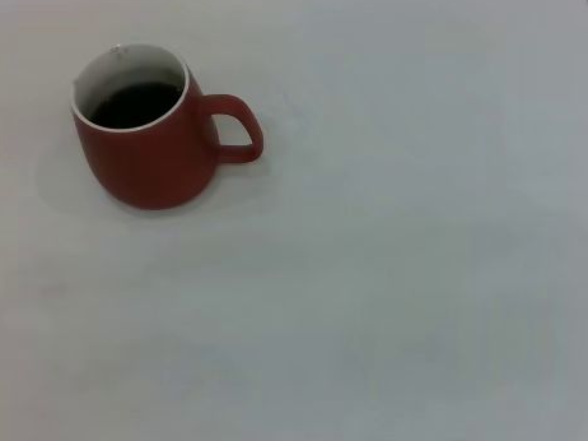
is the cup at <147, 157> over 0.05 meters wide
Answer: yep
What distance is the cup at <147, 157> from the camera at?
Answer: 52.7 centimeters
